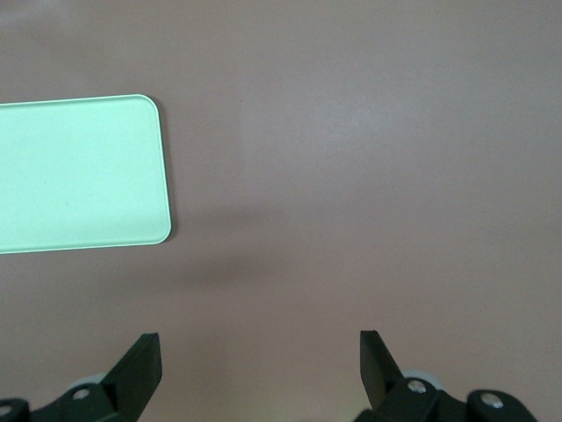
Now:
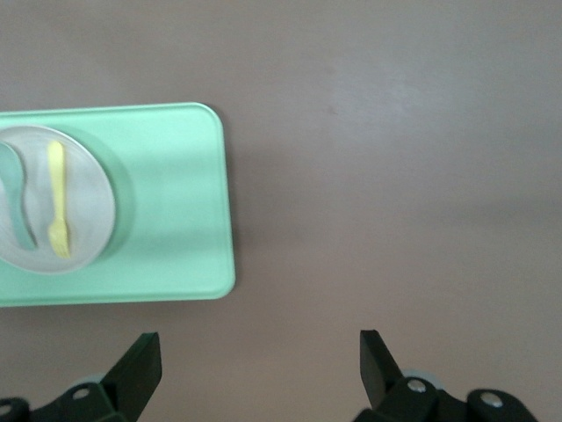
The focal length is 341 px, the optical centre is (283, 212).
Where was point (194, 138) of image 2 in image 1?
[139, 120]
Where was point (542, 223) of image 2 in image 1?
[403, 179]
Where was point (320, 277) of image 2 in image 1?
[237, 225]
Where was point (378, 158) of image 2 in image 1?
[275, 132]
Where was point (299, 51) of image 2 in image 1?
[212, 56]
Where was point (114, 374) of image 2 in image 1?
on the gripper
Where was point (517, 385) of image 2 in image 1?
[401, 314]
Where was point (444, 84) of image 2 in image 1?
[318, 77]
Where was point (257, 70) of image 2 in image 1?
[183, 71]
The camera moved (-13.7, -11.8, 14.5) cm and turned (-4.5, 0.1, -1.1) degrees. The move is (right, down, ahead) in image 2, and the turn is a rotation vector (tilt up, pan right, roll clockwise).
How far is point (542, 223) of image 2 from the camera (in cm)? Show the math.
Same point in image 1: (403, 179)
Lens distortion: small
Corrected for the turn = (403, 179) rotated by (4.5, -0.1, 1.1) degrees = (404, 154)
Shift in x = 404 - 542 = -138 px
Pixels from centre = 404 - 283 = 121 px
Depth = (focal length × move right - pixels from centre × move ahead) / shift = (341 × (-13.7) - 121 × 14.5) / (-138) = (-4671.7 - 1754.5) / (-138) = -6426.2 / (-138) = 46.6 cm
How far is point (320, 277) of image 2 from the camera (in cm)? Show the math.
Same point in image 1: (237, 225)
Lens distortion: small
Corrected for the turn = (237, 225) rotated by (4.5, -0.1, 1.1) degrees = (236, 197)
Shift in x = 236 - 320 = -84 px
Pixels from centre = 236 - 283 = -47 px
Depth = (focal length × move right - pixels from centre × move ahead) / shift = (341 × (-13.7) - (-47) × 14.5) / (-84) = (-4671.7 - (-681.5)) / (-84) = -3990.2 / (-84) = 47.5 cm
